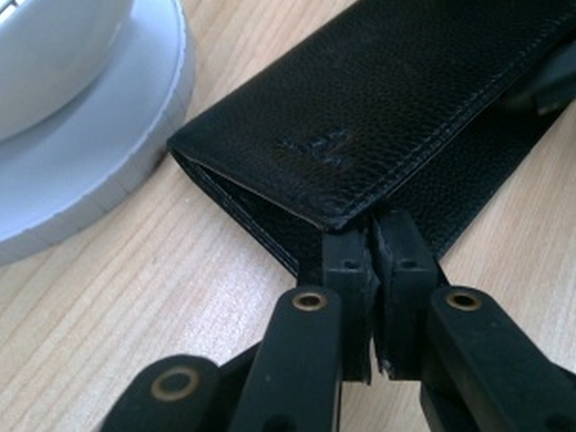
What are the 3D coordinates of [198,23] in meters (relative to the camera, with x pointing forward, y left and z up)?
(0.186, 0.040, 0.086)

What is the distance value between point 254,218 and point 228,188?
13 millimetres

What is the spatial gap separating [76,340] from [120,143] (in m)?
0.067

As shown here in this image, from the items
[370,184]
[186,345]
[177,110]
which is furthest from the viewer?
[177,110]

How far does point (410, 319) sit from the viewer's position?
2.96 inches

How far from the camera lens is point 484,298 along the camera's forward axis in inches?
2.68

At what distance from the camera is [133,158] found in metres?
0.147

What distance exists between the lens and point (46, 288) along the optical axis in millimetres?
142

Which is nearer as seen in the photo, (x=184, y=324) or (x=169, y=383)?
(x=169, y=383)

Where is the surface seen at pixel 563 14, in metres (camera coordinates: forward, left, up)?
(0.124, -0.088, 0.065)

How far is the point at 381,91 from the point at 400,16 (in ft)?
0.172

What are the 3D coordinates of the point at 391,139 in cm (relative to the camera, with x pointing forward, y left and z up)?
(9.9, -2.5, 1.9)

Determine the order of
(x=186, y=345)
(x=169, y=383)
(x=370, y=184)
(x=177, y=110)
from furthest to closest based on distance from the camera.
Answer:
(x=177, y=110)
(x=186, y=345)
(x=370, y=184)
(x=169, y=383)

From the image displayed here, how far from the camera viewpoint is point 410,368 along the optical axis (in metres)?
0.078

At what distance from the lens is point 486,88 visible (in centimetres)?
10.6

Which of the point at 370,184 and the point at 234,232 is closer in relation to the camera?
the point at 370,184

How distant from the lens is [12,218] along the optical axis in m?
0.137

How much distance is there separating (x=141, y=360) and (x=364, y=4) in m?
0.153

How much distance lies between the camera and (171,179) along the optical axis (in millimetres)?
156

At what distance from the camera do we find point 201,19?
18.7 centimetres

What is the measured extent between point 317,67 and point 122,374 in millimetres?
116

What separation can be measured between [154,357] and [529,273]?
131mm
